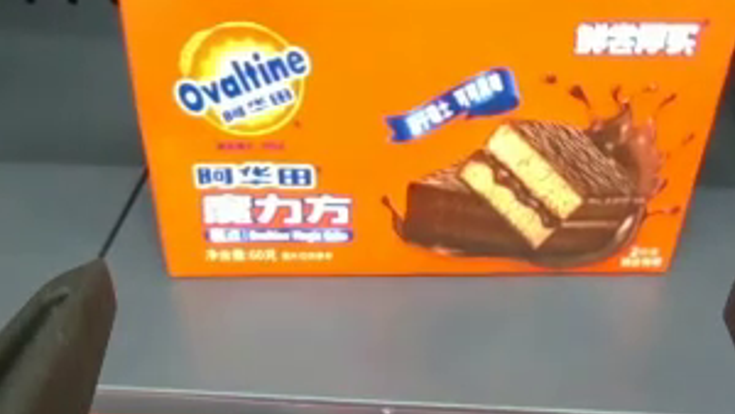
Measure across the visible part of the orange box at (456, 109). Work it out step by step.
Physical span ≈ 18.5 cm
Edges: (138, 109), (714, 109)
Apparent span = 714 - 138 = 576 px
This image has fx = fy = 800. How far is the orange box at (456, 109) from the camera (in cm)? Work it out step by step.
Distance from the camera = focal length × physical span / apparent span = 800 × 18.5 / 576 = 25.7 cm
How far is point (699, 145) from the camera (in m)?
0.272
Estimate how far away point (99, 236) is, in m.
0.307
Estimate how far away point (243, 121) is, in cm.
24.9
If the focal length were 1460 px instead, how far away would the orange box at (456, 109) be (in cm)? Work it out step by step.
Distance from the camera = focal length × physical span / apparent span = 1460 × 18.5 / 576 = 46.9 cm
